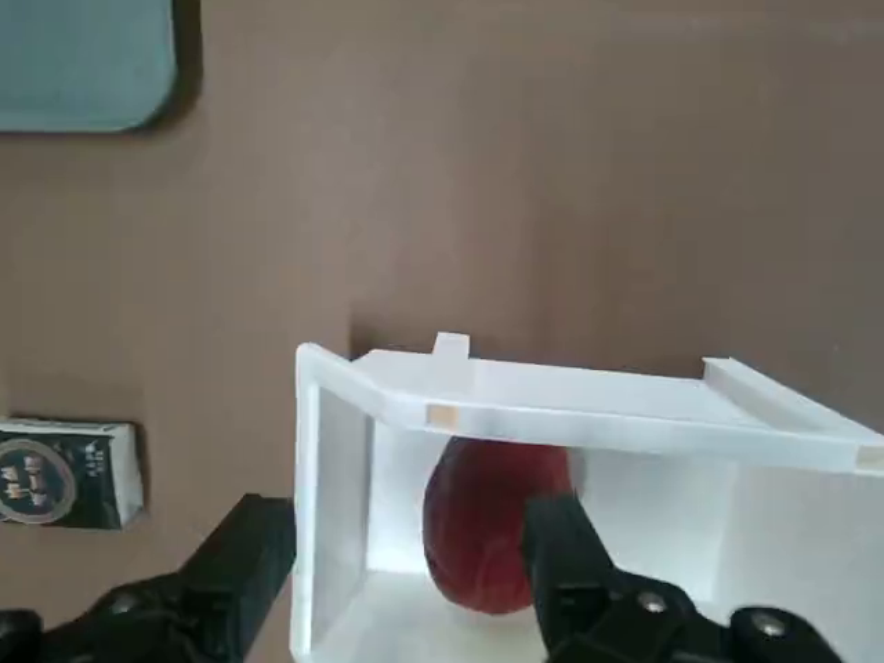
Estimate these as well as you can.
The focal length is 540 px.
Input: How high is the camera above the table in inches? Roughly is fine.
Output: 11 in.
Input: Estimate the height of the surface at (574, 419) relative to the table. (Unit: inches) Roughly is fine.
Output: 4 in.
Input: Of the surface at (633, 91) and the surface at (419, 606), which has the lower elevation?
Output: The surface at (633, 91).
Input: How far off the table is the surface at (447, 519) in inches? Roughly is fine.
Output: 2 in.
